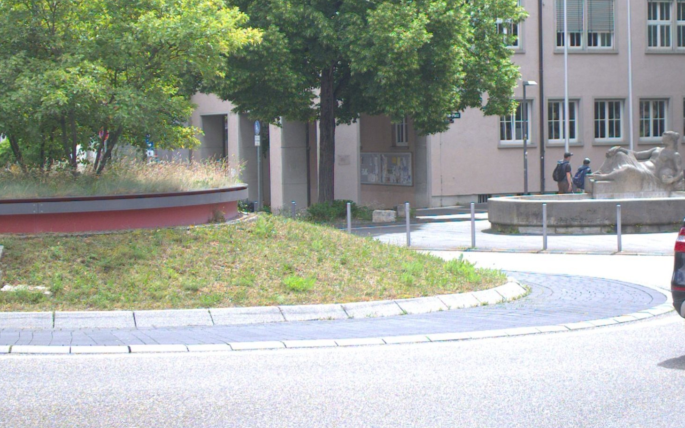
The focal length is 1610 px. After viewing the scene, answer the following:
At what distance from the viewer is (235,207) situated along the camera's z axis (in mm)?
20066

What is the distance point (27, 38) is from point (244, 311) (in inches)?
177

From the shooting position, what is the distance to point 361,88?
45.3 m

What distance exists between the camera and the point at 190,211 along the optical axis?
19.1m

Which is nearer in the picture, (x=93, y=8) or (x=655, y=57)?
(x=93, y=8)

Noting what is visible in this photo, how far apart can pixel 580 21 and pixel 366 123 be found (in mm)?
7638

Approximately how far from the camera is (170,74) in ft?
64.7

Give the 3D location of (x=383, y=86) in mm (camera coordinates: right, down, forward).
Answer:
(1082, -3353, 42458)

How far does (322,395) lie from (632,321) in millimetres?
6946

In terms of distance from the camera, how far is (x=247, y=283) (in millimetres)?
17330

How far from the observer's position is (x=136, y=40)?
63.2ft

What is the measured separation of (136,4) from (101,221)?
2.73m

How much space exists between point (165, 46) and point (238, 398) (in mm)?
8099

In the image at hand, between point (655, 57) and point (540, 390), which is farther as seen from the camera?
point (655, 57)

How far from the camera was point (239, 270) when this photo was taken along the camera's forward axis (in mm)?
17761

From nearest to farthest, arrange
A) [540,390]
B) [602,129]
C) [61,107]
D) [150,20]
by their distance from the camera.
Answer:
[540,390] → [61,107] → [150,20] → [602,129]

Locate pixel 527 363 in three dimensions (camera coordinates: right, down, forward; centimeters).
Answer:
(155, 124, 1347)

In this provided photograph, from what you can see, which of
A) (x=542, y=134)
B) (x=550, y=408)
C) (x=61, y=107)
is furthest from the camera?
(x=542, y=134)

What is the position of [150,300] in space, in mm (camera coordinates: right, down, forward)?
(-1970, 877, 16553)

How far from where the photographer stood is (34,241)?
58.0 ft

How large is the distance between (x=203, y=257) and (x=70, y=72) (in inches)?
107

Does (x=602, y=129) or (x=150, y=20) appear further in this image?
(x=602, y=129)

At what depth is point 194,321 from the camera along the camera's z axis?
15978mm
